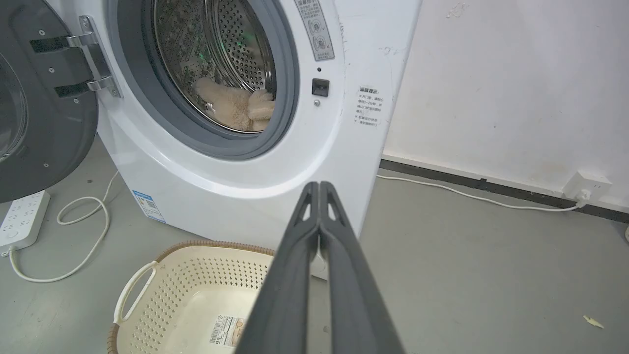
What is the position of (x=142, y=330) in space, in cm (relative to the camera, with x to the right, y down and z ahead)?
(-31.4, 29.0, 42.9)

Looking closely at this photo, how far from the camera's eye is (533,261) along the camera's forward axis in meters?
0.66

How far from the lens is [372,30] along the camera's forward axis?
0.24m

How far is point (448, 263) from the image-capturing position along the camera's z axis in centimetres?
65.7

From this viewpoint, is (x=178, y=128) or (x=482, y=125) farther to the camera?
(x=482, y=125)

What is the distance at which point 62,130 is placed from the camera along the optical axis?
42.1 centimetres

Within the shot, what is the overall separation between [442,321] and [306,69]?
61.1 cm

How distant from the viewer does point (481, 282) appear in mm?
613

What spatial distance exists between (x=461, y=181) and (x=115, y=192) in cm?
124.6

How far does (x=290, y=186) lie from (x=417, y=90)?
0.58 metres

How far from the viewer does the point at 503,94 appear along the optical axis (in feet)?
2.26

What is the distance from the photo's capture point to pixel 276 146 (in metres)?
0.41

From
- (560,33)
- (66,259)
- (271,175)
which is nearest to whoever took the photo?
(271,175)

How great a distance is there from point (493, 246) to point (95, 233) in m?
1.18

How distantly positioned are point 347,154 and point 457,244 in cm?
57.9

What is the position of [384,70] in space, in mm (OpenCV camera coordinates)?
(79, -115, 263)

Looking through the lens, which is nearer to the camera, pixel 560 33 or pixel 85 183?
pixel 560 33

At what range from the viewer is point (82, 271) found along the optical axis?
599 mm

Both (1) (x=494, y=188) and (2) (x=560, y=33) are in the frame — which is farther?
(1) (x=494, y=188)

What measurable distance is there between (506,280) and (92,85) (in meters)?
1.03

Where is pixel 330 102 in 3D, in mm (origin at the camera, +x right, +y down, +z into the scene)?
(25, -97, 325)

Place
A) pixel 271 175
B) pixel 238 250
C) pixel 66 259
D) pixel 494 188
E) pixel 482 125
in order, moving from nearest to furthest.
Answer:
pixel 271 175
pixel 238 250
pixel 66 259
pixel 482 125
pixel 494 188

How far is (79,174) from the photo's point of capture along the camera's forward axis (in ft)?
2.94
